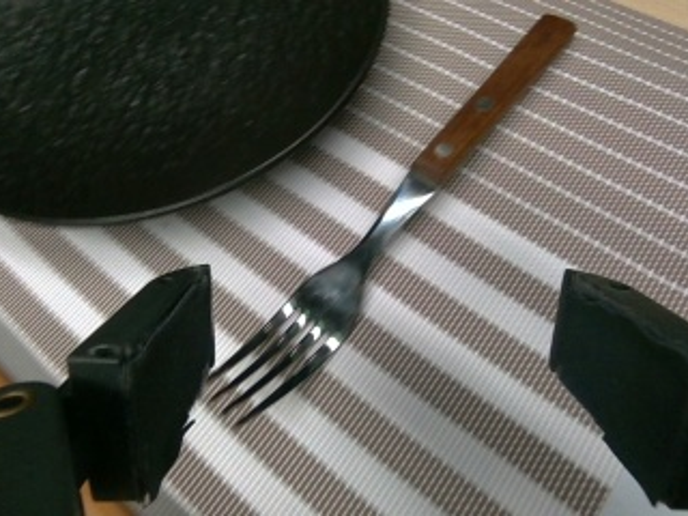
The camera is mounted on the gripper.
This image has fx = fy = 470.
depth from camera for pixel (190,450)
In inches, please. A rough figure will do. 6 inches
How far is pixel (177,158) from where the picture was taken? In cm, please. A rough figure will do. 18 centimetres
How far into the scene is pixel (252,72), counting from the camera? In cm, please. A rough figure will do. 20 centimetres
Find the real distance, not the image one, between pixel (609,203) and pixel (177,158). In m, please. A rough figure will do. 0.16 metres
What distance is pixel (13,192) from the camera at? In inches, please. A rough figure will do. 7 inches
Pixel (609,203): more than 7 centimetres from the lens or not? yes
